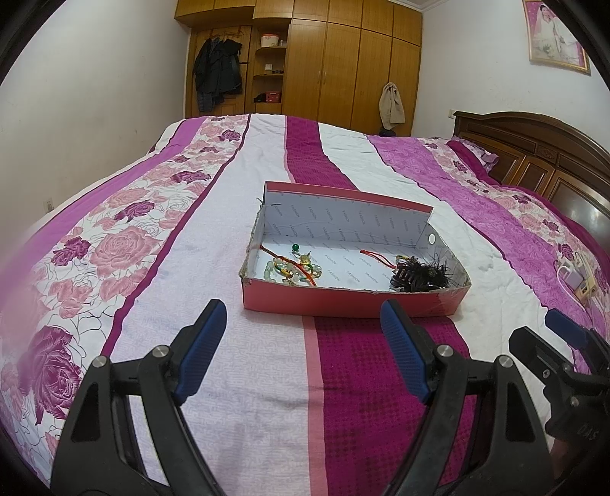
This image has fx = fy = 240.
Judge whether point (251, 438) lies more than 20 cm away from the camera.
no
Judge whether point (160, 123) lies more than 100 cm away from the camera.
yes
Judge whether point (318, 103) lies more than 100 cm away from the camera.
yes
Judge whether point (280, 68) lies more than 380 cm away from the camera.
no
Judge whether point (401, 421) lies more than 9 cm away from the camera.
yes
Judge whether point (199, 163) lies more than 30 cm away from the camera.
yes
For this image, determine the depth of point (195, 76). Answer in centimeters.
226 cm
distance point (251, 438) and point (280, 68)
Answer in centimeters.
318 cm
